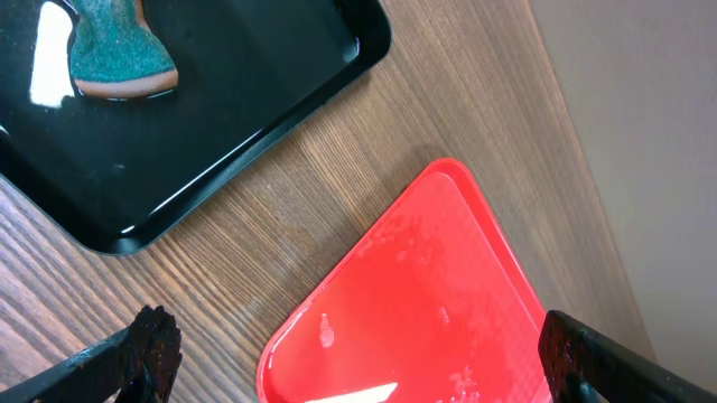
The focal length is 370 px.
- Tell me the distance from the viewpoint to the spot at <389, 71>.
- Its depth is about 35.0 cm.
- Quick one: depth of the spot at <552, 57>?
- It's roughly 49.2 cm from the lens.
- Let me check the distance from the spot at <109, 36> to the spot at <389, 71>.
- It comes to 22.8 cm.
